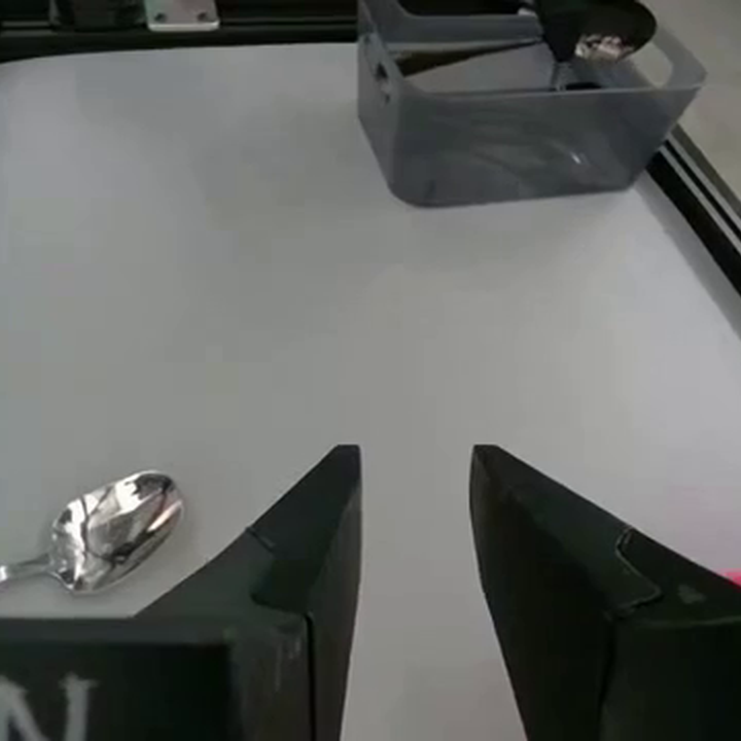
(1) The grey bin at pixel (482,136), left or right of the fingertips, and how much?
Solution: right by 2.2in
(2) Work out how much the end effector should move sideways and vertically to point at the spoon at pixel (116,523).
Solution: left by 4.5in / down by 4.0in
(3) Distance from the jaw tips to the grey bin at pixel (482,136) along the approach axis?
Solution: 12.4in
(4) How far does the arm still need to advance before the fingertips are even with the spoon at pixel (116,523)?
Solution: 5.4in
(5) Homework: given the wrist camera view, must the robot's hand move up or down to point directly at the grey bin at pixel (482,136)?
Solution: up
